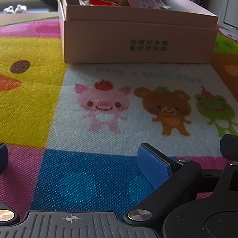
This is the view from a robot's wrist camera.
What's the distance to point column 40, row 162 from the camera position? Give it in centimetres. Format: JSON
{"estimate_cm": 15}

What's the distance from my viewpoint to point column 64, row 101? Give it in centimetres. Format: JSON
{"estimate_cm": 21}

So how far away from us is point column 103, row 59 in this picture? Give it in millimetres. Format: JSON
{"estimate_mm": 262}

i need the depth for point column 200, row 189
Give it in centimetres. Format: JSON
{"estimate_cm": 10}

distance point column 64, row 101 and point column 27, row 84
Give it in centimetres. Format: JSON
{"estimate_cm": 5}

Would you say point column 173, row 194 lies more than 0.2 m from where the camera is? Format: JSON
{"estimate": false}

